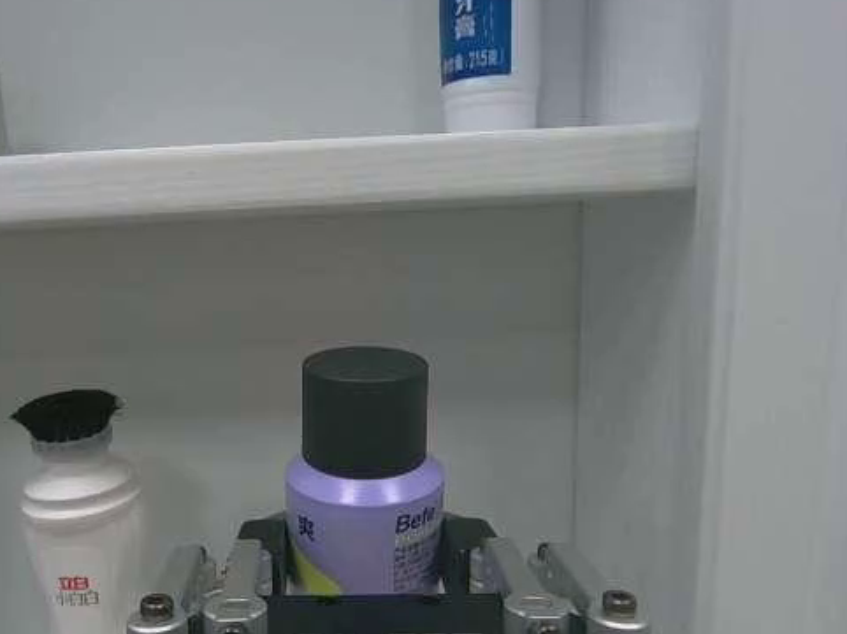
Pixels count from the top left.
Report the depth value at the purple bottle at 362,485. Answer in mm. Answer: About 173 mm
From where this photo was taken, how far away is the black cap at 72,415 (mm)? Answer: About 231 mm
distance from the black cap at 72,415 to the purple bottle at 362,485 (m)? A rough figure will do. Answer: About 0.11 m
